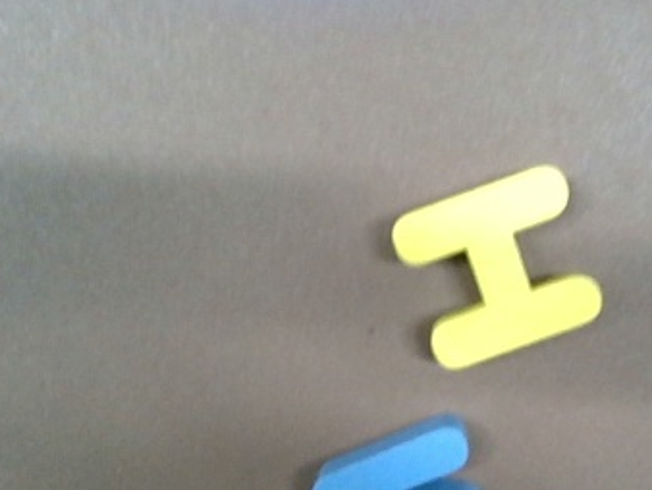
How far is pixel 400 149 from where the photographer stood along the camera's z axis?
136 millimetres

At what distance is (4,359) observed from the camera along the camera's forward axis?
14.9 centimetres

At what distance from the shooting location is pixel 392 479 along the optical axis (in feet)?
0.444

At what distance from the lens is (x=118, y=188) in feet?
0.469

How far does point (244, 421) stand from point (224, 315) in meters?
0.021

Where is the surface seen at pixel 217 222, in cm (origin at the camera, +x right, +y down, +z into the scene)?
(-1.9, -0.4, 14.1)

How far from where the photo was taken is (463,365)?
0.132m

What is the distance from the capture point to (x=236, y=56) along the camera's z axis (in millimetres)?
138

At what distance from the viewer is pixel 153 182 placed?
14.2 centimetres

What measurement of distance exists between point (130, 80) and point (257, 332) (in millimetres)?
49

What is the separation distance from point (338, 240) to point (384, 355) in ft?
0.077

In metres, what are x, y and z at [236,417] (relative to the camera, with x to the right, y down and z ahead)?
(-0.017, 0.033, 0.145)

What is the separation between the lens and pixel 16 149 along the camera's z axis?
14.4 centimetres

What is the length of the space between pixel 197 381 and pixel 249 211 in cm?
3.4

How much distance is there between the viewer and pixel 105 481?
0.492 ft

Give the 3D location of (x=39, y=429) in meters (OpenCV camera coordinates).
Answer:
(-0.054, 0.036, 0.150)

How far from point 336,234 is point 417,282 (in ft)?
0.057
